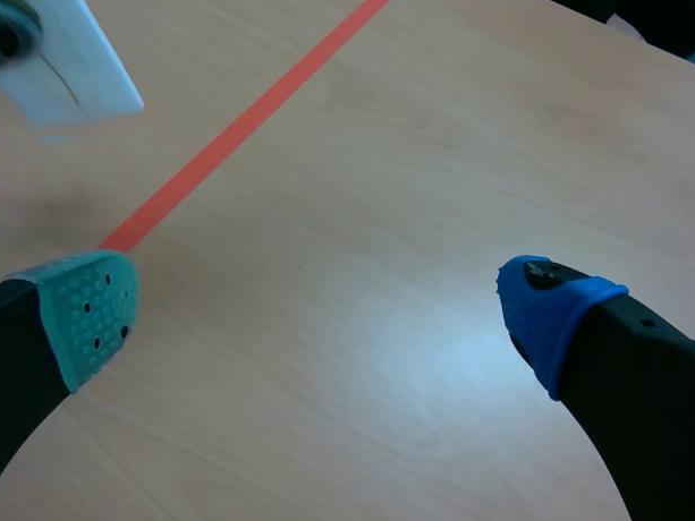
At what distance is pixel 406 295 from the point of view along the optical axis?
32.7 centimetres

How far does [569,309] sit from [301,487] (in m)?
0.227

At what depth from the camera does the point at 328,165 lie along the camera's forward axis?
0.372 m

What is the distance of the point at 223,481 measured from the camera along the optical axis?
0.258m

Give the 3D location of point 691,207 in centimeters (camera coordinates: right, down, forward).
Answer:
(31.9, -4.9, 39.8)

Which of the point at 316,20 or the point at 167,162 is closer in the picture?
the point at 167,162

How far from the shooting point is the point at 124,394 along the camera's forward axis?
0.274 meters

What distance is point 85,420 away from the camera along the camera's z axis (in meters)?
0.265

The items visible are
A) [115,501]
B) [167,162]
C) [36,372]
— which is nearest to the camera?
[36,372]

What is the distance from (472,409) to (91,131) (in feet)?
1.187

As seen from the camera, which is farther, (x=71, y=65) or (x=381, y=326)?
(x=381, y=326)

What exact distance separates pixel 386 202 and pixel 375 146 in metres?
0.059

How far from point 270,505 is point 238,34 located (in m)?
0.410

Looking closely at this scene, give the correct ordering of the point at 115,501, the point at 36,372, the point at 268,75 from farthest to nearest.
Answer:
the point at 268,75 → the point at 115,501 → the point at 36,372

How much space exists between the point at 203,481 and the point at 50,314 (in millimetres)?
212

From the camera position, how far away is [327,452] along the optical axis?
0.272m

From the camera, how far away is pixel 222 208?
0.342 meters

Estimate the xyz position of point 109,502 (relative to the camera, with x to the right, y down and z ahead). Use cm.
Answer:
(-13.3, 13.5, 24.8)

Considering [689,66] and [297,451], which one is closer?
[297,451]

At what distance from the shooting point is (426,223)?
0.357 metres

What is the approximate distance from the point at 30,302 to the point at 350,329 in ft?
0.791

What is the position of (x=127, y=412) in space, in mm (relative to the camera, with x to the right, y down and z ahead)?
(-133, 92, 269)

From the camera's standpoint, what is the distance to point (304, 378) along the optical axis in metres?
0.291
